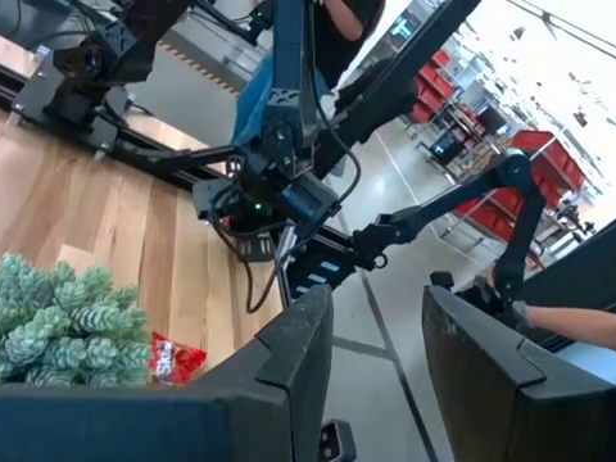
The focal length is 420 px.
What is the distance between the camera and the point at 32,34?
[A] 407.1 centimeters [B] 202.1 centimeters
-> [B]
How far back from the lens is the point at 279,39?
[A] 17.7 centimeters [B] 49.5 centimeters [C] 29.6 centimeters [D] 82.9 centimeters
-> [B]
Assess if the point at 335,196 is at a larger distance from the camera than the point at 544,362.
[A] Yes [B] No
-> [A]
How far apart are the point at 32,34 and the point at 279,39 in real space, point to point?
[A] 97.1 centimeters [B] 45.5 centimeters [C] 207.4 centimeters
-> [C]
